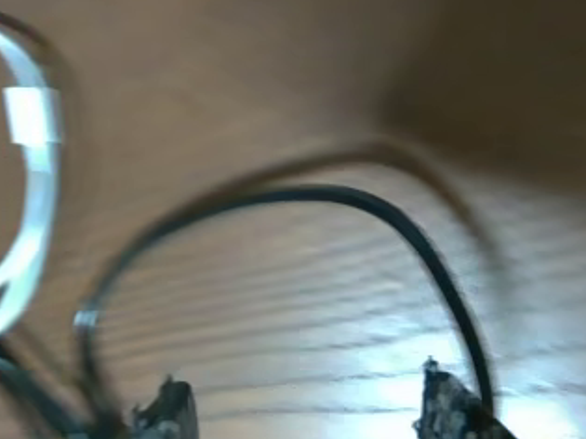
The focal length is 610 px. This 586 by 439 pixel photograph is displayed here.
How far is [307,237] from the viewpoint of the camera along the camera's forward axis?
16.4 cm

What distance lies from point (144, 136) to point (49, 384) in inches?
3.71

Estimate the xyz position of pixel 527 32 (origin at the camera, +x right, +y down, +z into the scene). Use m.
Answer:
(0.053, -0.043, 0.138)

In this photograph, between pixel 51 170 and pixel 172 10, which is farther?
pixel 51 170

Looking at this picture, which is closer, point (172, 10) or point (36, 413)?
point (172, 10)

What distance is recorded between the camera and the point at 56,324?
20.0 centimetres

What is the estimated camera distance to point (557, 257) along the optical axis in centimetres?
14.4

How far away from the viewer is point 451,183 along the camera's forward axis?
0.15 metres

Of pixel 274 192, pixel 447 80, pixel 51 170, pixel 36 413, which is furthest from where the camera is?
pixel 36 413

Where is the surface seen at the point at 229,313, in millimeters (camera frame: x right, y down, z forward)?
(-18, 27, 177)

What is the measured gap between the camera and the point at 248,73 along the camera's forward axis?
0.16 metres

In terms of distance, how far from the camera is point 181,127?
17.1 centimetres

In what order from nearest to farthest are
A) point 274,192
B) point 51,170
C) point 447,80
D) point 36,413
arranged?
point 447,80 → point 274,192 → point 51,170 → point 36,413

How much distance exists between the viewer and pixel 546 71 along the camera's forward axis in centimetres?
13.8

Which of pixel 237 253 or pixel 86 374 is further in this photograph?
pixel 86 374

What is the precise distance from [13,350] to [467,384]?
0.15 meters

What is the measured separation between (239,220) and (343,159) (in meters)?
0.04

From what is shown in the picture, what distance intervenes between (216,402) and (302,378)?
30 millimetres

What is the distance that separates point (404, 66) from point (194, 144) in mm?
62

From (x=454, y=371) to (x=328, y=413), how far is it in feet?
0.13

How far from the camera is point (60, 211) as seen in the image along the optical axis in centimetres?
19.1

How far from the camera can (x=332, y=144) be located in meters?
0.16

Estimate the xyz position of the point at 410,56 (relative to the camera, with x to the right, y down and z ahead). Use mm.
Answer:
(29, -40, 147)
